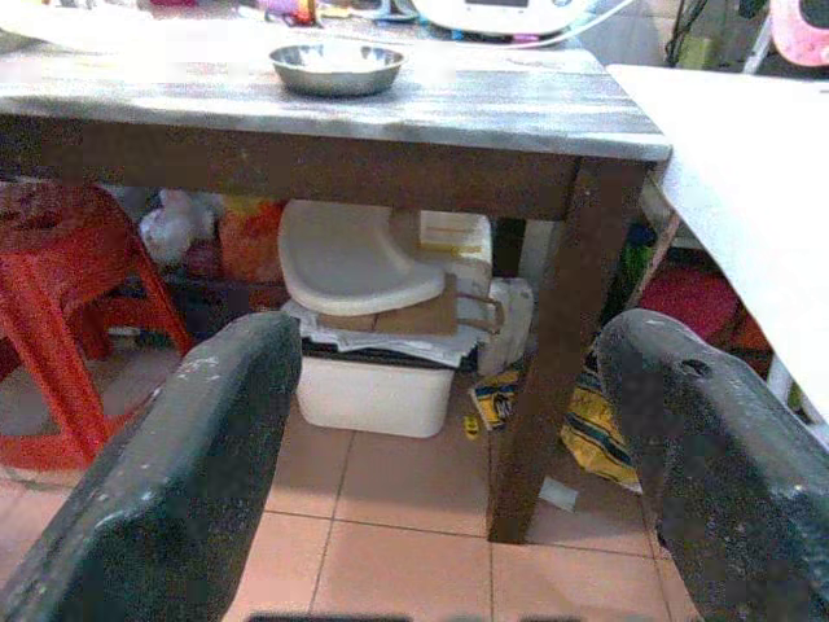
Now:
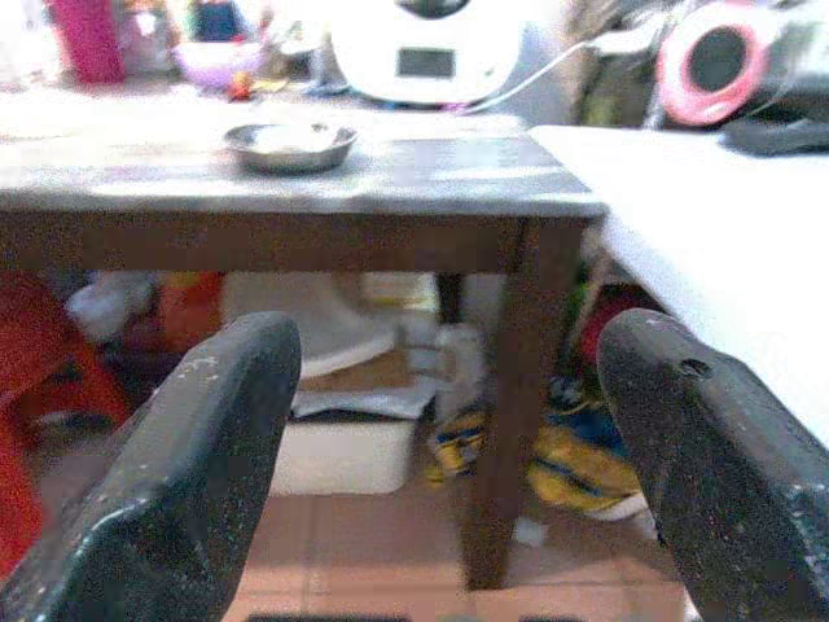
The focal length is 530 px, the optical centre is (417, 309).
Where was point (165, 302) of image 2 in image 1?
[226, 231]
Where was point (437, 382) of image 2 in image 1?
[481, 334]
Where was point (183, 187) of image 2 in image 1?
[223, 104]
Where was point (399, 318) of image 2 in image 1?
[450, 265]
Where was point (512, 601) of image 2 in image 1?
[531, 560]
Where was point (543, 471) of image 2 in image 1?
[576, 435]
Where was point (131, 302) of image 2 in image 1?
[194, 228]
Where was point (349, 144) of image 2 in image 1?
[395, 68]
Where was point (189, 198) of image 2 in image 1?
[227, 116]
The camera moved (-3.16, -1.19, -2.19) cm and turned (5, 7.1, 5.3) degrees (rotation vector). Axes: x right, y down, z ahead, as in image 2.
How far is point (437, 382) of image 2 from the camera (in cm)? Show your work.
Same point in image 1: (481, 334)
Lens distortion: small
With the camera's turn undone = (481, 334) rotated by (-5, -7.1, -5.3) degrees = (419, 377)
Shift in x = 419 - 437 = -18 px
Pixels from centre = 419 - 417 = 2 px
Depth = (focal length * move right - pixels from centre * move ahead) / shift = (530 * (-3.16) - 2 * (-2.19)) / (-18) = (-1674.8 - (-4.38)) / (-18) = -1670.42 / (-18) = 92.8 cm
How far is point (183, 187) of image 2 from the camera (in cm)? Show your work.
Same point in image 1: (223, 104)
Lens distortion: small
With the camera's turn undone = (223, 104) rotated by (-5, -7.1, -5.3) degrees = (135, 168)
Shift in x = 135 - 183 = -48 px
Pixels from centre = 135 - 417 = -282 px
Depth = (focal length * move right - pixels from centre * move ahead) / shift = (530 * (-3.16) - (-282) * (-2.19)) / (-48) = (-1674.8 - 617.58) / (-48) = -2292.38 / (-48) = 47.8 cm
